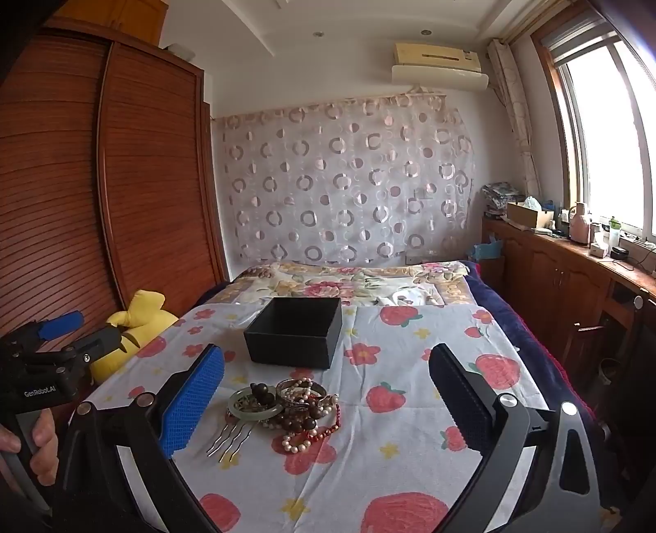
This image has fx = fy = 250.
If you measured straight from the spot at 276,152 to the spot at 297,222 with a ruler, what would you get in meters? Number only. 0.67
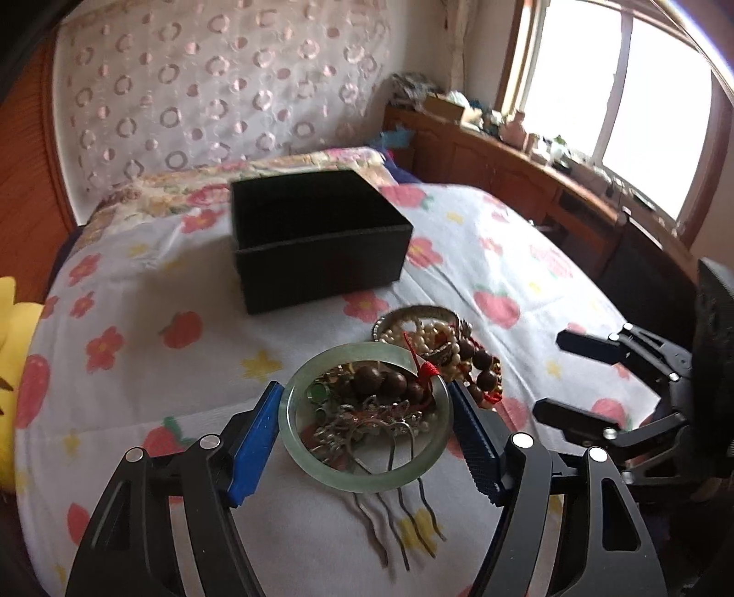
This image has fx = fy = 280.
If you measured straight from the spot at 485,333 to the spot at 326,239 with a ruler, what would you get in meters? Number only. 0.14
